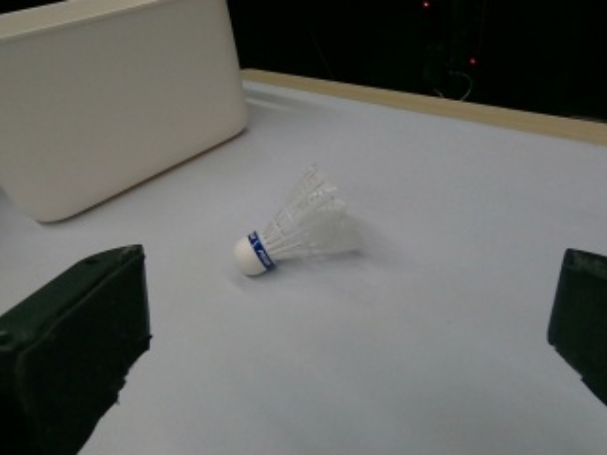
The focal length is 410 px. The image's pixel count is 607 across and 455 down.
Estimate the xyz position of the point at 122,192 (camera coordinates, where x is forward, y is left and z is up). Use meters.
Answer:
(0.390, 0.171, 0.033)

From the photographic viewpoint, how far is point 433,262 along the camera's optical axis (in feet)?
0.83

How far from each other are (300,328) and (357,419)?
60 millimetres

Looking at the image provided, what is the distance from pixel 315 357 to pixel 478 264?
0.11m

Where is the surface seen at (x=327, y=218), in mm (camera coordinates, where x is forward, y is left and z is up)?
(244, -14, 5)

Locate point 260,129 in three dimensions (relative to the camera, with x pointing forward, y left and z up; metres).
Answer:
(0.460, 0.047, 0.109)

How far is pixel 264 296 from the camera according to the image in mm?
251

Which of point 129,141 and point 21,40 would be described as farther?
point 129,141

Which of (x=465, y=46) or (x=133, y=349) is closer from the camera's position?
(x=133, y=349)

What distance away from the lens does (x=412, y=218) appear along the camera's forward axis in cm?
29.2

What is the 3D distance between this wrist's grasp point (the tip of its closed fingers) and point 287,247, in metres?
0.14

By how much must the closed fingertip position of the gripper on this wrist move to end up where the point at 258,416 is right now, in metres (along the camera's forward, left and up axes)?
(0.078, 0.030, -0.081)

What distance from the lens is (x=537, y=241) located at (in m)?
0.25

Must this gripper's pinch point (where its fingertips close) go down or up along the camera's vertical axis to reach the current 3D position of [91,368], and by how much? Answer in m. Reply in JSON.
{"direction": "down", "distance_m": 0.018}

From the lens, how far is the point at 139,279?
86 millimetres

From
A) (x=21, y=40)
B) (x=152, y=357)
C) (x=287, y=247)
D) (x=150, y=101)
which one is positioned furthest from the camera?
(x=150, y=101)

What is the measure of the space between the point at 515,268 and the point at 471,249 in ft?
0.09

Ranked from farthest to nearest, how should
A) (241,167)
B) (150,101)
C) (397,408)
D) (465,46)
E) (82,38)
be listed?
1. (465,46)
2. (241,167)
3. (150,101)
4. (82,38)
5. (397,408)

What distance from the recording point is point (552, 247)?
0.25m

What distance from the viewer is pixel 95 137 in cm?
34.3

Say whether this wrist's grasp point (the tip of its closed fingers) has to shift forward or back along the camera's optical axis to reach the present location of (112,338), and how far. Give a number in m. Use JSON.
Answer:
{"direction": "back", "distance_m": 0.035}

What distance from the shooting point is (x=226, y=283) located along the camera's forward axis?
26.7 cm

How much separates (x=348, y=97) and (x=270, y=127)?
11.8 centimetres

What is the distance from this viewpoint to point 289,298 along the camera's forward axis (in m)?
0.25

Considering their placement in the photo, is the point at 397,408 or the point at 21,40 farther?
the point at 21,40

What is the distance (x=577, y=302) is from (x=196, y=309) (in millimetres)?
213

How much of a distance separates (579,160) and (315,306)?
0.24 m
